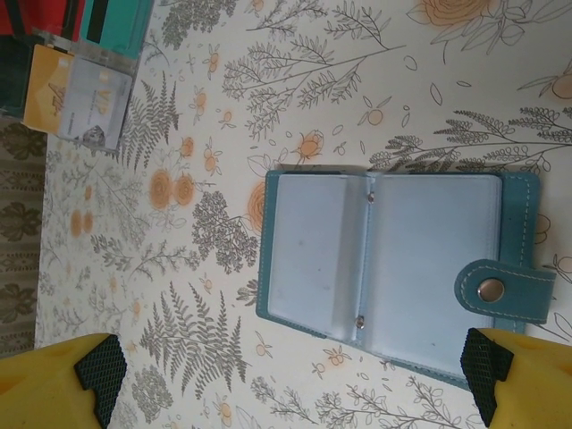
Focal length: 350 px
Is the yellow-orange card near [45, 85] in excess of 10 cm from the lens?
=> yes
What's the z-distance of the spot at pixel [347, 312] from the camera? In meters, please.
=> 0.203 m
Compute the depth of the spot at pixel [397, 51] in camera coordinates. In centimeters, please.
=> 19.7 cm
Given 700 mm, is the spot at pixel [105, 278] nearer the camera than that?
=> yes
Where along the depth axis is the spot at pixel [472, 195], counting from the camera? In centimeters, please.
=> 16.6 cm
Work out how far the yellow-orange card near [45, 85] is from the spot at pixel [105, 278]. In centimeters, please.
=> 22.3 cm
